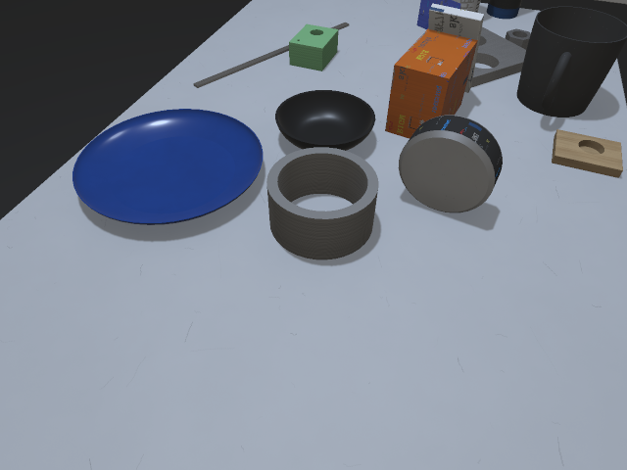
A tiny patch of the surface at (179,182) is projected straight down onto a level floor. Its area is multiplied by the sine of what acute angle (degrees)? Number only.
90
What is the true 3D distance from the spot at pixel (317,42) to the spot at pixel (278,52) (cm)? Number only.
6.8
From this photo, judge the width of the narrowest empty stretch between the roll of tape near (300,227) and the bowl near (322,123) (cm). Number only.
3.0
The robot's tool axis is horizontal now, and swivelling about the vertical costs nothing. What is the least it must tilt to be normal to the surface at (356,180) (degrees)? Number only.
0
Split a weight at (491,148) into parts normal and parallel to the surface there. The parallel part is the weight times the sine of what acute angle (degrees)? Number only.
45
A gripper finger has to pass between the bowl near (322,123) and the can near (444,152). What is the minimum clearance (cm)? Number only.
5.2
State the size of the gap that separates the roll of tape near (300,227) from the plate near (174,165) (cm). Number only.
2.4
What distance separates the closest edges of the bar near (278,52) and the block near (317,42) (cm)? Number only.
0.6
